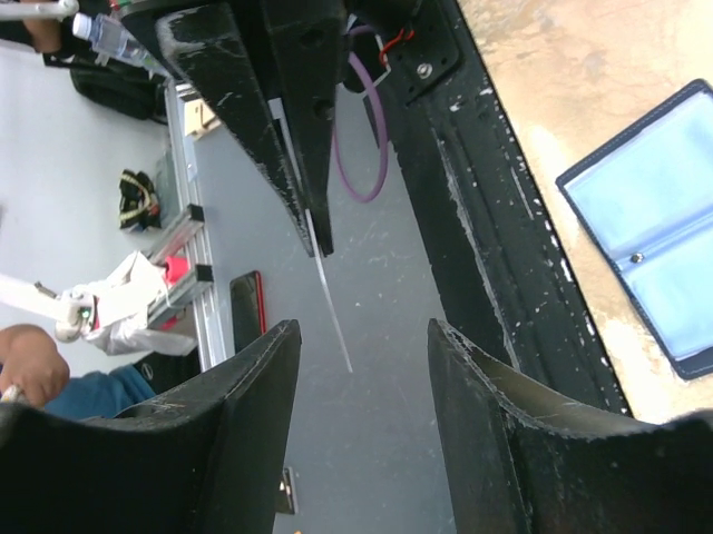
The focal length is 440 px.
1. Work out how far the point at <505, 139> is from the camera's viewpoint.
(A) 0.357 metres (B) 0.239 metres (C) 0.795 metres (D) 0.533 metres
(A) 0.357 metres
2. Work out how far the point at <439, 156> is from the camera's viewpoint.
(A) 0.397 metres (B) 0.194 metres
(A) 0.397 metres
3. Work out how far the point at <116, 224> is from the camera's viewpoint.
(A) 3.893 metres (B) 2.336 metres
(B) 2.336 metres
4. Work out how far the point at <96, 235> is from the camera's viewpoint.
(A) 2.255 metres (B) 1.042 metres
(A) 2.255 metres
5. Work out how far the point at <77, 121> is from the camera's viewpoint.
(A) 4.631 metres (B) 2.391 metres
(B) 2.391 metres
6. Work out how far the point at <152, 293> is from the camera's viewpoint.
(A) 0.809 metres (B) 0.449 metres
(A) 0.809 metres
